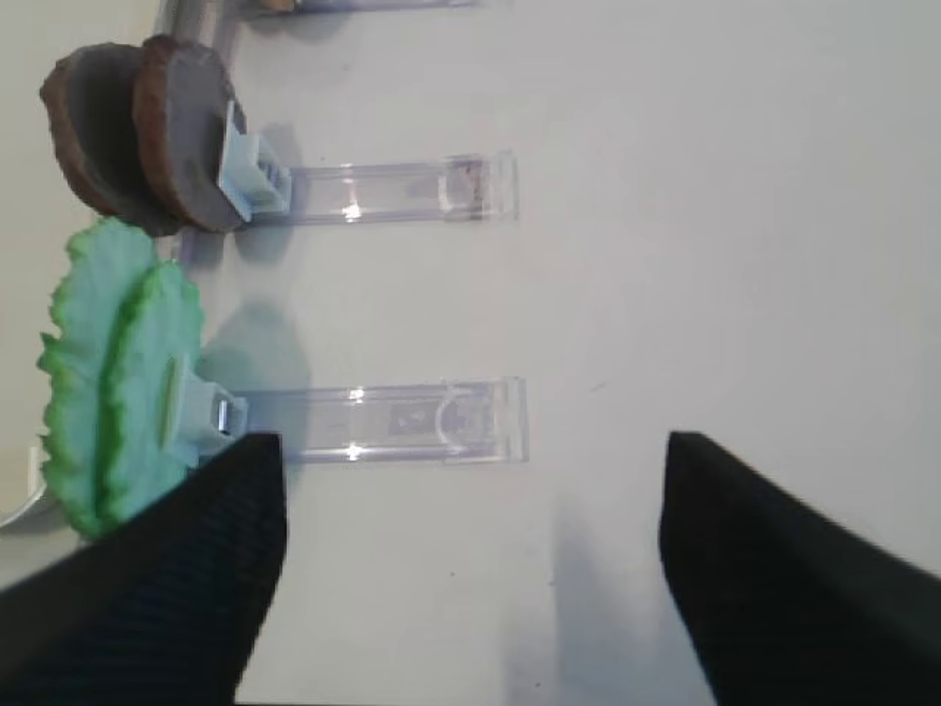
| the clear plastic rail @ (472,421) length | 12.8 cm. |
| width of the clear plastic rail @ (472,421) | 3.3 cm. |
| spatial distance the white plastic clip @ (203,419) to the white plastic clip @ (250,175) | 12.1 cm. |
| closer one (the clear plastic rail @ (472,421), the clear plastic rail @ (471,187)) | The clear plastic rail @ (472,421). |
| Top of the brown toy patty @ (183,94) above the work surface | 9.8 cm. |
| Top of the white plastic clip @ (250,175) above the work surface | 4.6 cm. |
